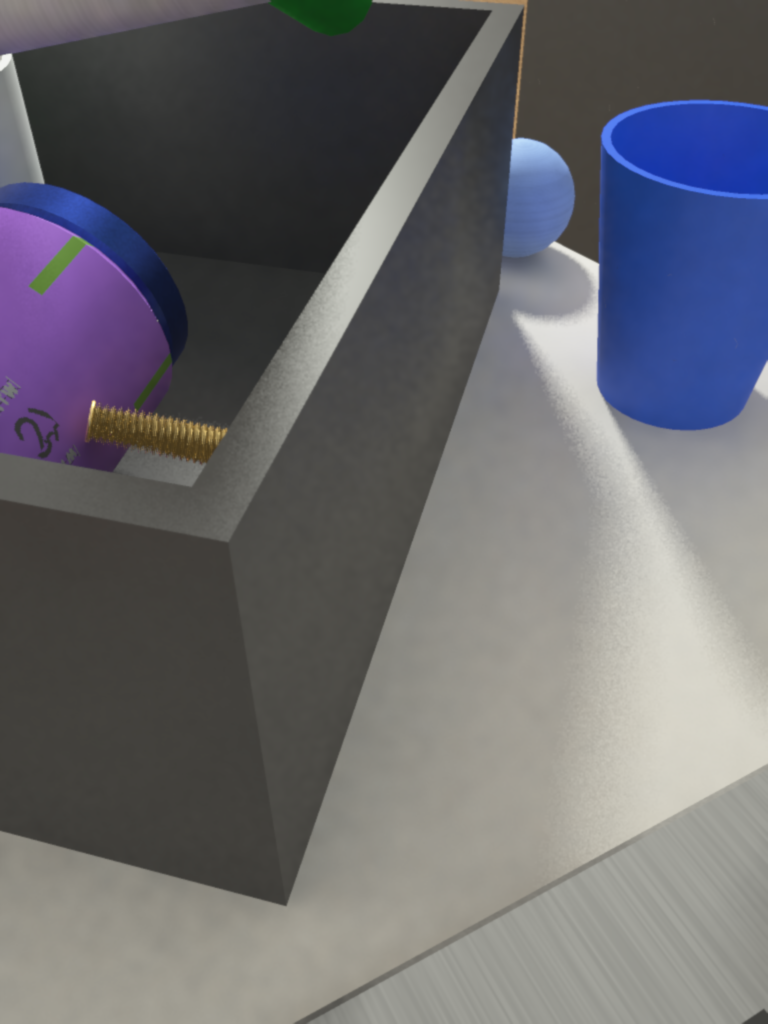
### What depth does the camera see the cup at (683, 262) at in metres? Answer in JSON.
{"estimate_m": 0.305}

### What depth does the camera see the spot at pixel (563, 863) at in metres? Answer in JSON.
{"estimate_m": 0.229}

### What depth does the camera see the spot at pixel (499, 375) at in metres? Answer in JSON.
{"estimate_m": 0.384}

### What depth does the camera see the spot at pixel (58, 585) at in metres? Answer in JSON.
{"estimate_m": 0.160}

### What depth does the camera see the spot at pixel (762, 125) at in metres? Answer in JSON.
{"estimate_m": 0.340}

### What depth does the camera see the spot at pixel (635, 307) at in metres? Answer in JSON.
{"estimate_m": 0.328}

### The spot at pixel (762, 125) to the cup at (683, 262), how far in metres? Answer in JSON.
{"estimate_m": 0.079}

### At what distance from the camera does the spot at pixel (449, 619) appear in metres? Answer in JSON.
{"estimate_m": 0.287}

